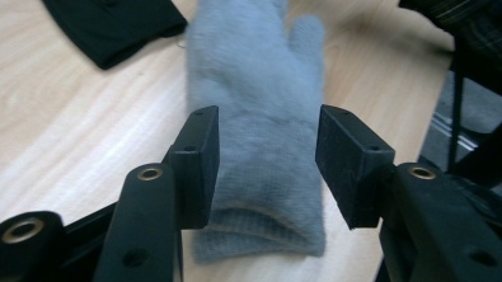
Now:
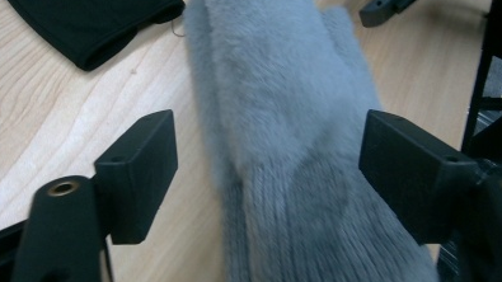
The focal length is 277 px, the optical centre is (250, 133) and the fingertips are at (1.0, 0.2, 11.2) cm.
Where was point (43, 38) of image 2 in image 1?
[74, 43]
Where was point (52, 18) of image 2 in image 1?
[82, 27]
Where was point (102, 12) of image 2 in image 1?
[121, 25]
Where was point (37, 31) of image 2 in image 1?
[70, 37]
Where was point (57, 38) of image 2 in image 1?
[85, 44]
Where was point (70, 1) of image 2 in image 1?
[97, 16]
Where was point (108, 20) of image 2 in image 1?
[125, 33]
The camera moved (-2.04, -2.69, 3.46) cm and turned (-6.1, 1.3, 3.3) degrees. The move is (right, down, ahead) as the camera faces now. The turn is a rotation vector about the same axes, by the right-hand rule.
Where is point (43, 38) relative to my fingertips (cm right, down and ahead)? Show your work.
Match in image 1: (74, 43)
Lens distortion: small
With the camera's turn undone = (74, 43) rotated by (6.1, -1.3, -3.3) degrees = (52, 19)
Shift in y = 19 − 38 = -19 px
Pixels from centre = 19 − 133 = -114 px
Depth = (focal length × move down − pixels from centre × move ahead) / shift = (277 × (-2.69) − (-114) × 3.46) / (-19) = (-745.13 − (-394.44)) / (-19) = -350.69 / (-19) = 18.5 cm
Right of the camera ≈ -14.0 cm
Down from the camera ≈ -6.4 cm
From the fingertips = (right, down, depth) − fingertips = (-14.0, -6.4, 18.5) − (1.0, 0.2, 11.2) = (-15.0, -6.6, 7.3) cm
If I closed now, would that point be between the fingertips? no
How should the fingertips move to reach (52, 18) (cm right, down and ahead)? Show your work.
Match in image 1: (82, 27)
Lens distortion: small
With the camera's turn undone = (82, 27) rotated by (6.1, -1.3, -3.3) degrees = (58, 1)
Shift in y = 1 − 18 = -17 px
Pixels from centre = 1 − 133 = -132 px
Depth = (focal length × move down − pixels from centre × move ahead) / shift = (277 × (-2.69) − (-132) × 3.46) / (-17) = (-745.13 − (-456.72)) / (-17) = -288.41 / (-17) = 17.0 cm
Right of the camera = (x − centre x) × depth / focal length = (52 − 250) × 17.0 / 277 = -12.2 cm
Down from the camera = (y − centre y) × depth / focal length = (18 − 133) × 17.0 / 277 = -7.1 cm
From the fingertips = (right, down, depth) − fingertips = (-12.2, -7.1, 17.0) − (1.0, 0.2, 11.2) = (-13.2, -7.3, 5.8) cm
If I closed now, would that point be between the fingertips? no
